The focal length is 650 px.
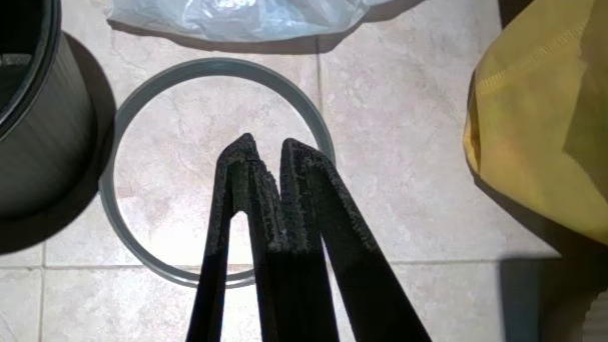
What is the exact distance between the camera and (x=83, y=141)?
0.642 meters

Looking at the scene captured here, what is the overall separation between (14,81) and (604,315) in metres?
0.642

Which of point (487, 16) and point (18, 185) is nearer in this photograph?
point (18, 185)

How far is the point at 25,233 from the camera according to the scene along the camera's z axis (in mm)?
665

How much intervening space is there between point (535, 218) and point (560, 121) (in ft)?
0.481

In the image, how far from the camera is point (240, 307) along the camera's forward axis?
65.6cm

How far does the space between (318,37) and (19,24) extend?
0.328 meters

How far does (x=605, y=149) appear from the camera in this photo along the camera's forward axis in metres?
0.594

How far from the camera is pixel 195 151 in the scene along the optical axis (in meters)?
0.705

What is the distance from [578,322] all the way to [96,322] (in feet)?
1.560

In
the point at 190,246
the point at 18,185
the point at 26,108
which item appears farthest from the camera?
the point at 190,246

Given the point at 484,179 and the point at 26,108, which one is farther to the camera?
the point at 484,179

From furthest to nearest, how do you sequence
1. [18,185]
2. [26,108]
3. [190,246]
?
[190,246] > [18,185] > [26,108]

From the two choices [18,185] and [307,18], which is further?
[307,18]

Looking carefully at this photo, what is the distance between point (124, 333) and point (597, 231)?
1.530 ft

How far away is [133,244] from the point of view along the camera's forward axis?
26.37 inches

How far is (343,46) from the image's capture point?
0.752m

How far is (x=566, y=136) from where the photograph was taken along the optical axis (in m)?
0.616

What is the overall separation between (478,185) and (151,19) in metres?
0.399

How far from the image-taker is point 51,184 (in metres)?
0.620

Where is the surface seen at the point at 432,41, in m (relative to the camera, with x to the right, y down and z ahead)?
(0.142, -0.148, 0.764)

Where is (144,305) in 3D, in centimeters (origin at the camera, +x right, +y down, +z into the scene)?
(-16.9, 14.1, 65.9)

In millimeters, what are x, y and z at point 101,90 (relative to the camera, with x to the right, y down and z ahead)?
(-232, -92, 714)
